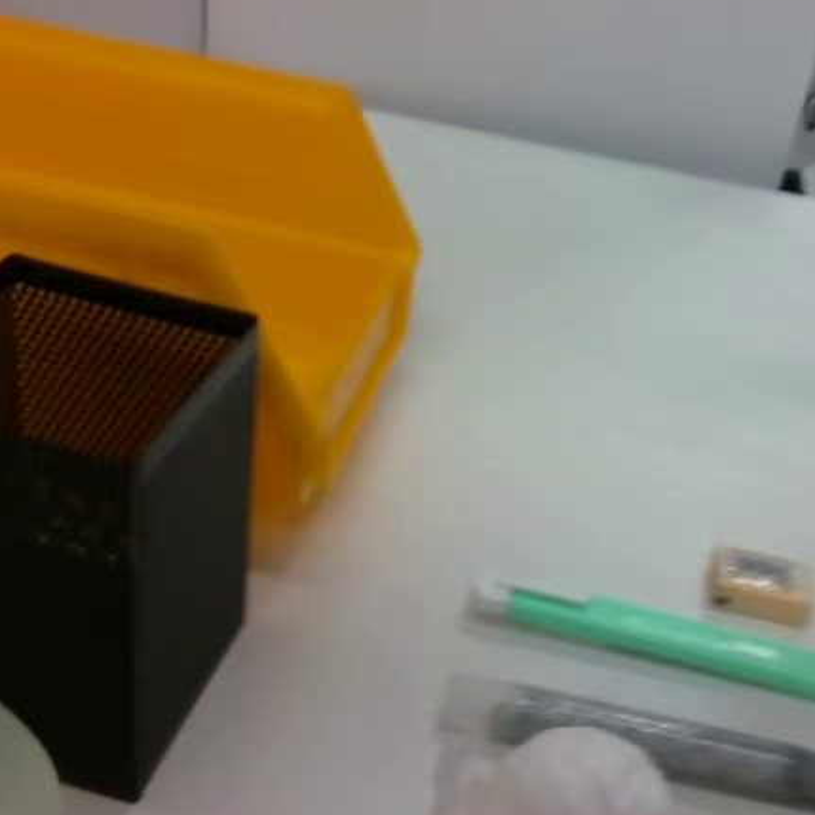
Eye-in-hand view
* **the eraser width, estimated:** 0.023 metres.
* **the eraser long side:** 0.035 metres.
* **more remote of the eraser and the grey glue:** The eraser.
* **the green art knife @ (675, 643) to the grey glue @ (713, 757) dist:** 0.046 metres.
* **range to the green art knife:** 0.363 metres.
